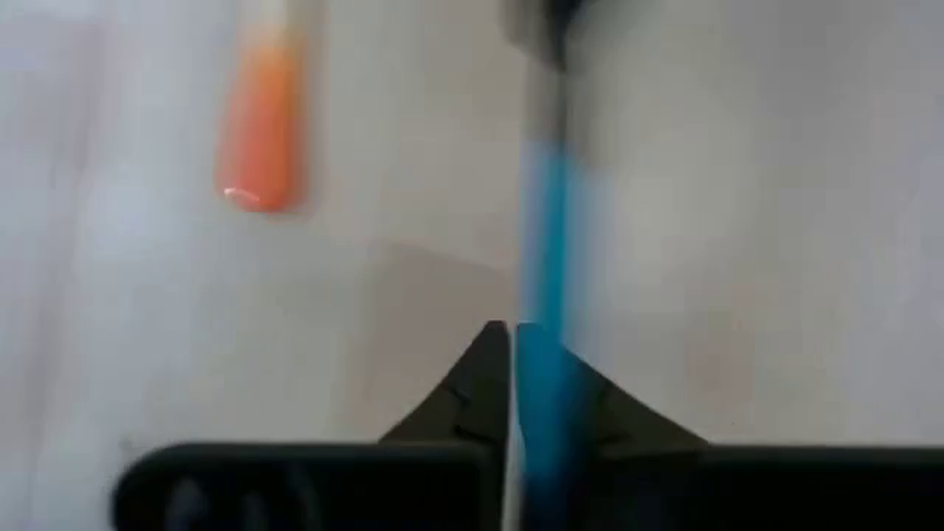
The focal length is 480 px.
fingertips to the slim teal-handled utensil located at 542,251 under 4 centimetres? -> yes
